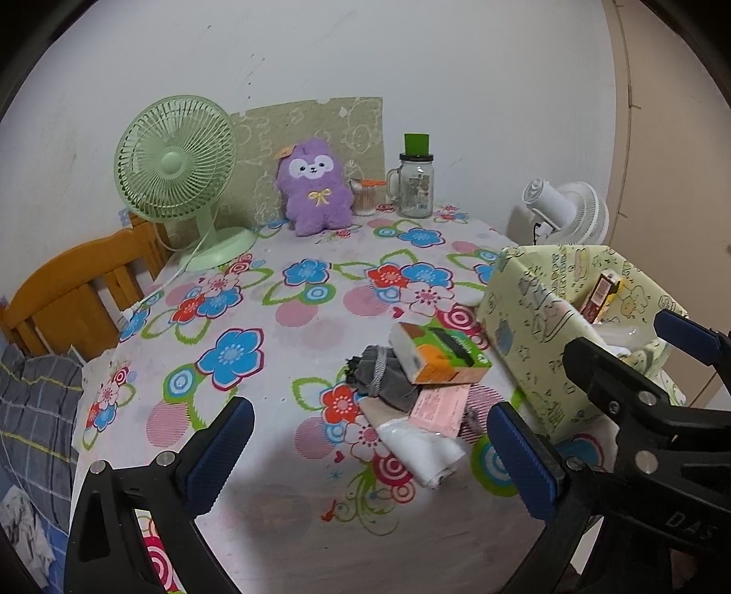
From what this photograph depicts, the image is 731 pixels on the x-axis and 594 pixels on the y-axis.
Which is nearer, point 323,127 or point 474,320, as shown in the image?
point 474,320

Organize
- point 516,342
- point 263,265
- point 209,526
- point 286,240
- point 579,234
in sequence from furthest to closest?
point 579,234 > point 286,240 > point 263,265 > point 516,342 > point 209,526

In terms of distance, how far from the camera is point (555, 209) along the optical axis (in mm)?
619

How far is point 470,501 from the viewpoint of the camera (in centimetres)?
15.7

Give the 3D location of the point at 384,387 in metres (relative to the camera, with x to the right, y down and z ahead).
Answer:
(0.012, 0.052, 0.211)

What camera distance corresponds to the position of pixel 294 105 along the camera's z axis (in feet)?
1.540

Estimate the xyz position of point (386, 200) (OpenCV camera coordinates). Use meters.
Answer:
(0.045, -0.298, 0.660)

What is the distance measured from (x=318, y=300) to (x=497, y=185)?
706 mm

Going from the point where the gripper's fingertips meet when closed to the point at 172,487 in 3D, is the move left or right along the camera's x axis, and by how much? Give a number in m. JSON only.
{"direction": "left", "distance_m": 0.053}

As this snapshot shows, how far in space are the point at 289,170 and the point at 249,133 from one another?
150 millimetres

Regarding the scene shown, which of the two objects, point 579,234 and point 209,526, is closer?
point 209,526

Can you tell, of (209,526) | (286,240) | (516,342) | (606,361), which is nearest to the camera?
(606,361)

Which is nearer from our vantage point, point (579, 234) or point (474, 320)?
point (474, 320)

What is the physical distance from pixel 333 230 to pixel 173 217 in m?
0.309

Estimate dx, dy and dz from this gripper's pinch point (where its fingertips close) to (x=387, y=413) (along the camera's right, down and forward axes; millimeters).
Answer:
(14, 38, 78)

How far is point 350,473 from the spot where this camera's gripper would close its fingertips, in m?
0.093

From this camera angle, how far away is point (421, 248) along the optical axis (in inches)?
17.92

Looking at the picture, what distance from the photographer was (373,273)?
0.394 m

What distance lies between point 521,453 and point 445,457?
4.15 inches

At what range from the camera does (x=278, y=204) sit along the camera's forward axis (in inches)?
23.61

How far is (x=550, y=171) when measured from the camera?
2.403 ft

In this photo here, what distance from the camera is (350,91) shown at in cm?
48.0

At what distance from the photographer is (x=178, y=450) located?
0.187 m

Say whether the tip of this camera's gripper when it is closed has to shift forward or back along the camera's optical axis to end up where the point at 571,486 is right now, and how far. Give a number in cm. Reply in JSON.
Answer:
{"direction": "back", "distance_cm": 7.9}

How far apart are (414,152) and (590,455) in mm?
568

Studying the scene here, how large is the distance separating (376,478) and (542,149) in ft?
3.328

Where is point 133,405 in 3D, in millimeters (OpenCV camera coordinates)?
(-259, 95, 218)
